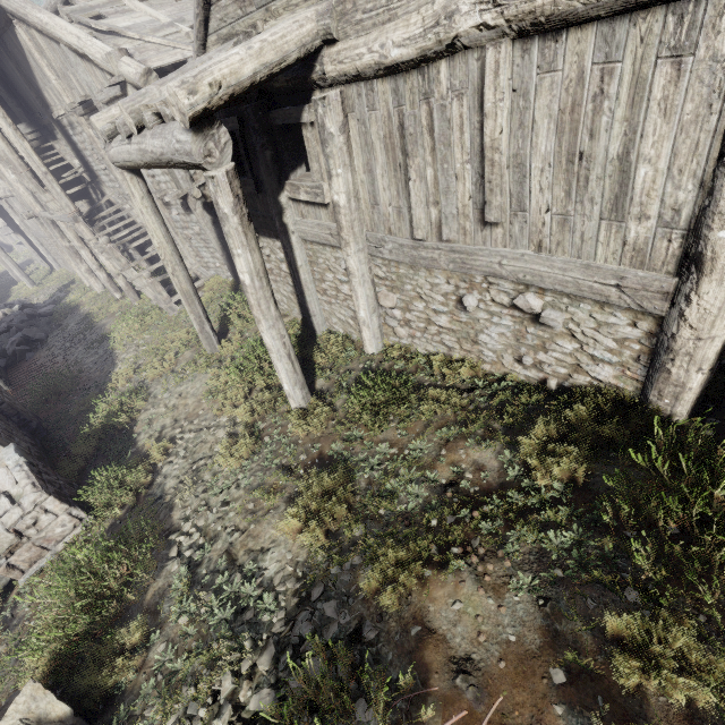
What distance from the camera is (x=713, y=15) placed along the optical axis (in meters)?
2.52

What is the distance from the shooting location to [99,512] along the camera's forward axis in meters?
6.89

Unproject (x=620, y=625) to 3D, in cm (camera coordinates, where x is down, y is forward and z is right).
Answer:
(204, 280, 199)

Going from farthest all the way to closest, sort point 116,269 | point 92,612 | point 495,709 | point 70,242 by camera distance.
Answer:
1. point 70,242
2. point 116,269
3. point 92,612
4. point 495,709

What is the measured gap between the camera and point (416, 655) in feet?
10.4

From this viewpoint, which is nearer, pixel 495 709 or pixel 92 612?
pixel 495 709

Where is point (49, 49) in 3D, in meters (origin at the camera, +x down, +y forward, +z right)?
(-9.67, 11.20, -9.67)

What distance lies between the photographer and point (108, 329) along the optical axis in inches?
591

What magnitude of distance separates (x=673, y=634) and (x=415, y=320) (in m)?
5.05

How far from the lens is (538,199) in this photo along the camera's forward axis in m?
3.96

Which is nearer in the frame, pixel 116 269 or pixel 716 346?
pixel 716 346

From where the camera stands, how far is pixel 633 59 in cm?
289

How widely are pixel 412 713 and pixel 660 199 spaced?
4791mm

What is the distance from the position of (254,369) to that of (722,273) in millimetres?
7993

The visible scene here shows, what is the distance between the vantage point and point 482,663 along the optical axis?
2934mm

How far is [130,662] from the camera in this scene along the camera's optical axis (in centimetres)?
412

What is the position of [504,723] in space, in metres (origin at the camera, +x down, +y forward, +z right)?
(2.58, 2.59, 1.02)

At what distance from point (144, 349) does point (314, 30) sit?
10894mm

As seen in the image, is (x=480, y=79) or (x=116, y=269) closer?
(x=480, y=79)

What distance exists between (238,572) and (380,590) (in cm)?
221

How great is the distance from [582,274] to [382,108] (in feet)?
11.0

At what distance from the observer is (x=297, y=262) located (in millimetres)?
8070

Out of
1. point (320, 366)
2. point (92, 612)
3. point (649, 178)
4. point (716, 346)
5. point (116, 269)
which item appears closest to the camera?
point (649, 178)
